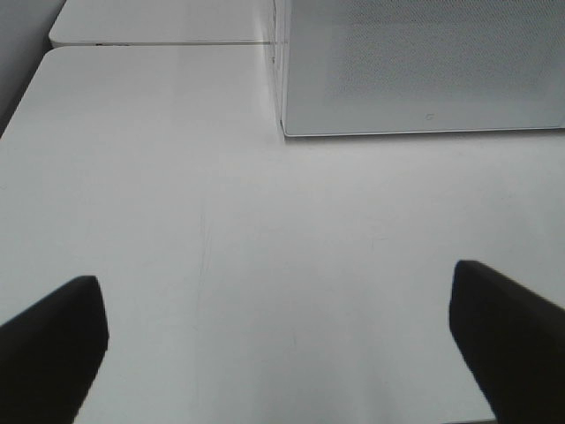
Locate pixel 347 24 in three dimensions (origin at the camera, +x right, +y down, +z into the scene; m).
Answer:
(0.066, -0.167, 0.435)

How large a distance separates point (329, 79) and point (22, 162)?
14.62 inches

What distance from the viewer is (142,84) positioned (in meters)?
0.630

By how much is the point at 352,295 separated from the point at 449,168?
21.8 centimetres

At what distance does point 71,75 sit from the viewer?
2.104 ft

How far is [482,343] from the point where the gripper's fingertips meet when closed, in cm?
5.1

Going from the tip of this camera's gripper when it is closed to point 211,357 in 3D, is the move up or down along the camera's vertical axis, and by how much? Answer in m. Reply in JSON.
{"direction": "down", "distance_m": 0.106}

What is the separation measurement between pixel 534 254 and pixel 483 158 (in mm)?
140

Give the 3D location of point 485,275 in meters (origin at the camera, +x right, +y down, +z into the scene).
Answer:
(0.050, 0.020, 0.107)

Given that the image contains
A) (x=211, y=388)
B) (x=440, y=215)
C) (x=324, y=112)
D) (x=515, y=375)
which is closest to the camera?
(x=515, y=375)

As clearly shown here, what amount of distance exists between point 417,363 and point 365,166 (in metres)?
0.235

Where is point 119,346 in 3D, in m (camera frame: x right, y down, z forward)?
(-0.136, 0.130, 0.371)

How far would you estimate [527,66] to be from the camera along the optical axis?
0.491 m

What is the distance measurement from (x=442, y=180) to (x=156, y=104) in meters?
0.384

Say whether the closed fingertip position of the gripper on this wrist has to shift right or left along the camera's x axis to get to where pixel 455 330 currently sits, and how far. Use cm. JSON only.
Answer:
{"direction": "right", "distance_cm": 4.8}

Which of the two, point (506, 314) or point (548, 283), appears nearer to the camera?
point (506, 314)

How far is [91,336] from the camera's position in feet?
0.367

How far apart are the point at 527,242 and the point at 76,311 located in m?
0.461

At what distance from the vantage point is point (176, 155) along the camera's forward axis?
53.2 cm

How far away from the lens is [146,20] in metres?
0.755

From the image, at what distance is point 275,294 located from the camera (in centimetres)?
40.6

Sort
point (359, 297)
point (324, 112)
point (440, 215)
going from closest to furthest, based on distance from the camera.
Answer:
1. point (359, 297)
2. point (440, 215)
3. point (324, 112)

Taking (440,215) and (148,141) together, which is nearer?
(440,215)

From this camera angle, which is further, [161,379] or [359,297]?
[359,297]

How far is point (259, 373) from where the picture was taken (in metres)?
0.358

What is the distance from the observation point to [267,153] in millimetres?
537

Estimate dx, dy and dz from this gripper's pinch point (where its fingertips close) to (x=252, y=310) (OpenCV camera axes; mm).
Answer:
(-25, 75, 274)
